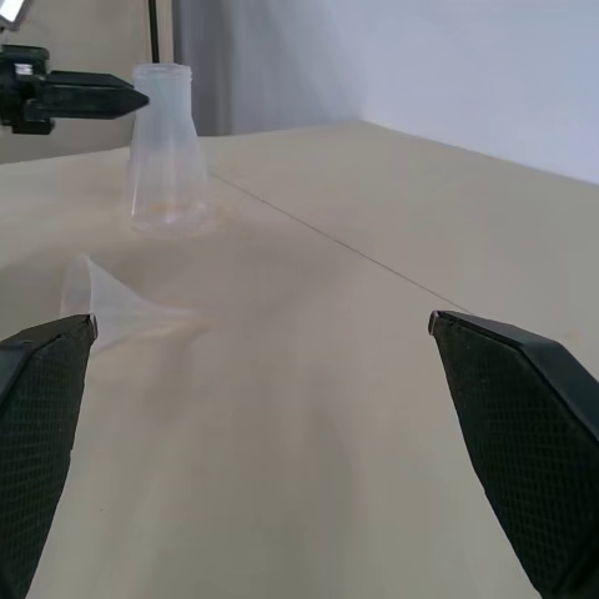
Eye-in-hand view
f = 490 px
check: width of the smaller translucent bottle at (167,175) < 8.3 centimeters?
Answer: Yep.
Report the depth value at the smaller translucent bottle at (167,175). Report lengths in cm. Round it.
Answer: Approx. 41 centimeters.
